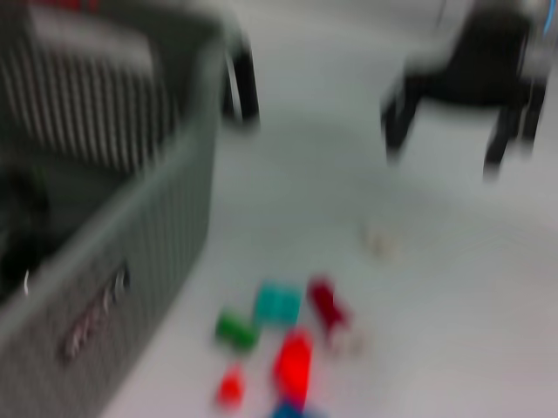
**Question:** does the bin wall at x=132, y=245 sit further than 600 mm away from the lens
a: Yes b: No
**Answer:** b

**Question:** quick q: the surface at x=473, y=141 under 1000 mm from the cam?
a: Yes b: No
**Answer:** a

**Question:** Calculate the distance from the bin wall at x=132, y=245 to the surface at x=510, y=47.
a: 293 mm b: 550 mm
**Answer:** a

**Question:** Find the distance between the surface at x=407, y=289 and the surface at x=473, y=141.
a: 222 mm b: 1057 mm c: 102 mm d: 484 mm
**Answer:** a

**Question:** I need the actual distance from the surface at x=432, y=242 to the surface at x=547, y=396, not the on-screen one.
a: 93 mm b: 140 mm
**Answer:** b

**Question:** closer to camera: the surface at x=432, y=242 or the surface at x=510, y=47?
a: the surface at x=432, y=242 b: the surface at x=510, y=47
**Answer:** b

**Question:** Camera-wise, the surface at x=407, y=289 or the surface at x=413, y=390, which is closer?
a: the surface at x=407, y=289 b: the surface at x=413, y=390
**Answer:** b

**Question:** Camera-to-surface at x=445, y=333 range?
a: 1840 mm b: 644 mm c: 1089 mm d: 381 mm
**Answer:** d

